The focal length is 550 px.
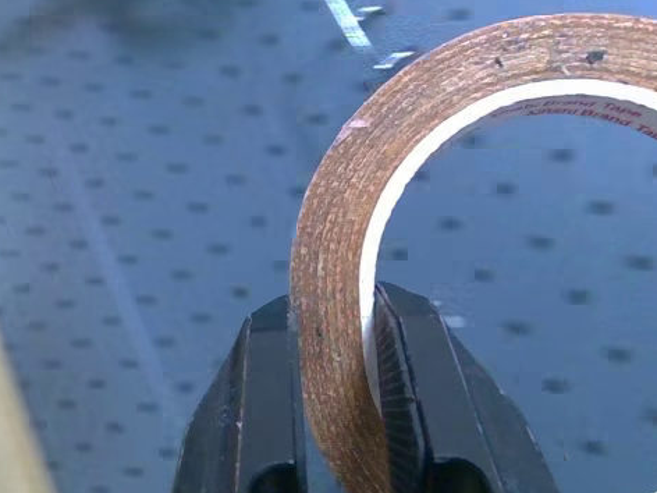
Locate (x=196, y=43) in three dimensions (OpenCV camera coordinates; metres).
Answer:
(-0.064, -0.099, 0.267)

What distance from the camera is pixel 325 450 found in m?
0.095

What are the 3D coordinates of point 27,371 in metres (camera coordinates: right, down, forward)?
(-0.163, 0.067, 0.284)

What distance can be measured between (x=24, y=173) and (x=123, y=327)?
4.30 inches

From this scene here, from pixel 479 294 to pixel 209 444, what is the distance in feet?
0.561

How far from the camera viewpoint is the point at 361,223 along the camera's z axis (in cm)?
9.9

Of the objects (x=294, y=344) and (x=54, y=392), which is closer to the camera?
(x=294, y=344)

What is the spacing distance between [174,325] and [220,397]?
20.0 centimetres

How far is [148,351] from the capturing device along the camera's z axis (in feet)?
0.862

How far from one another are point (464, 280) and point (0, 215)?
0.254 metres

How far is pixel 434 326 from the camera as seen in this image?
0.082 m

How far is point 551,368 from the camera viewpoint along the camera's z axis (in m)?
0.209

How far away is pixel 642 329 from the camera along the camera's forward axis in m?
0.201

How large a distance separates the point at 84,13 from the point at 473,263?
0.241 meters

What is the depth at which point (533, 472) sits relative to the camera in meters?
0.062

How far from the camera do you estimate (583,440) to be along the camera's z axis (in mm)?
204

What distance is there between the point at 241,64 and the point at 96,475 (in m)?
0.216

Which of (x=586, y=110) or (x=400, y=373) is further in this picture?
(x=586, y=110)

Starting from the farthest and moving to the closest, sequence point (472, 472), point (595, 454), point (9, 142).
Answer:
point (9, 142)
point (595, 454)
point (472, 472)

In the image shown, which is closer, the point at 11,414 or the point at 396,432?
the point at 396,432

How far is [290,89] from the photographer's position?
0.250 metres

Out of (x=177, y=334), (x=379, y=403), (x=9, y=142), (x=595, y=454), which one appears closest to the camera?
(x=379, y=403)

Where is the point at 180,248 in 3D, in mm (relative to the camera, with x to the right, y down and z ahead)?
(-71, 1, 261)
